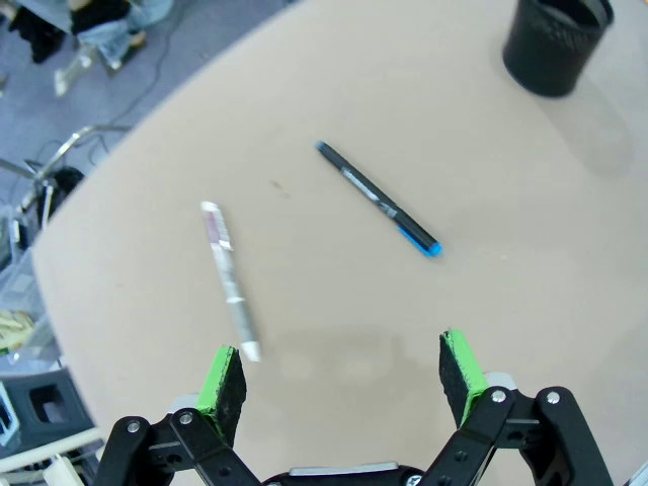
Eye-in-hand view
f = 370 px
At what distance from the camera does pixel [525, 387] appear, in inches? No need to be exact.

I'd estimate 10 in.

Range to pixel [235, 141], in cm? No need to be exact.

33 cm or so.

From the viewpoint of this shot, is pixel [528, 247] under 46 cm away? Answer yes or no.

Yes

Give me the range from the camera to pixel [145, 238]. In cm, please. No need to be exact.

Depth: 33 cm.

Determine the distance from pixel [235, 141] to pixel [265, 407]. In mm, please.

239 mm or so.

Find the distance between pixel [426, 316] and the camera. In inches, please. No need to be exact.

11 in or so.

